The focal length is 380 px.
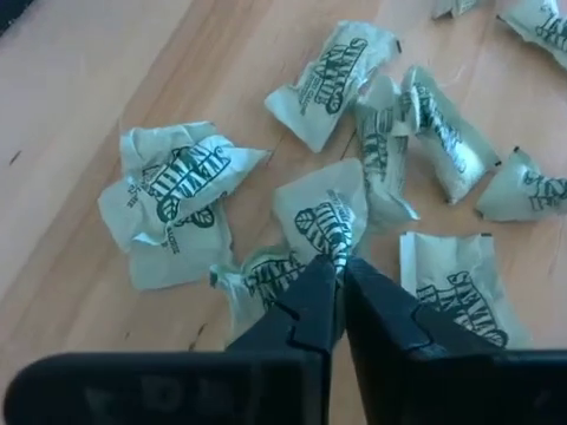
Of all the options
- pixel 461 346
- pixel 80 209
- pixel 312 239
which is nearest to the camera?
pixel 461 346

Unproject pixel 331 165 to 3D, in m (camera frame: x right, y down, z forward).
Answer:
(0.015, -0.015, 0.122)

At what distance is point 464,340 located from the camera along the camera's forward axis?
0.199 feet

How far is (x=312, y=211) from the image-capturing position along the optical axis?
0.12m

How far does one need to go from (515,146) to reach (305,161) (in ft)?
0.25

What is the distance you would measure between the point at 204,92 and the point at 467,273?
0.370 feet

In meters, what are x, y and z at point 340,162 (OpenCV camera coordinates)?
(0.018, -0.016, 0.121)

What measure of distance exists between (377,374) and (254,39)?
135 millimetres

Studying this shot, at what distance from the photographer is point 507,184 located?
119 millimetres

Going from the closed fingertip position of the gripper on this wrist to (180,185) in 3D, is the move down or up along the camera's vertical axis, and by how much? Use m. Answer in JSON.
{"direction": "up", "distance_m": 0.026}

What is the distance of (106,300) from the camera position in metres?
0.12

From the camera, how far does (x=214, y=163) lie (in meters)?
0.12

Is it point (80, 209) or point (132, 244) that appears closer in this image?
point (132, 244)

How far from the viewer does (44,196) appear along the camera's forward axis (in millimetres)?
136

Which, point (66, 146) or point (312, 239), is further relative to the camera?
point (66, 146)

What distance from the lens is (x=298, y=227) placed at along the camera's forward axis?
0.12 metres

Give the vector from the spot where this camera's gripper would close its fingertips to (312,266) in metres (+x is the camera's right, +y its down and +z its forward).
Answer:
(-0.011, -0.005, -0.010)

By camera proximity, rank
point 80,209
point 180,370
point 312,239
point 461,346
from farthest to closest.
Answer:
point 80,209 > point 312,239 > point 461,346 > point 180,370

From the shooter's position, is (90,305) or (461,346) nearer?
(461,346)

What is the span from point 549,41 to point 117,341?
0.611 feet

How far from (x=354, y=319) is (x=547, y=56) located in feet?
0.45

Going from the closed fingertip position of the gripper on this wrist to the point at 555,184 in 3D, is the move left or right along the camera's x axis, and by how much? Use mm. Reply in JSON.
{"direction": "right", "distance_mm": 64}

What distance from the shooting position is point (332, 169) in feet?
0.40

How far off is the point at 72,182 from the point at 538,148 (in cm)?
16.6

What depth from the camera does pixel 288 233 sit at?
118 mm

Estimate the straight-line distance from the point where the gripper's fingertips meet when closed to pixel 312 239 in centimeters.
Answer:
1.5

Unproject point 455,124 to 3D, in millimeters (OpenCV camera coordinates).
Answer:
(57, -29, 124)
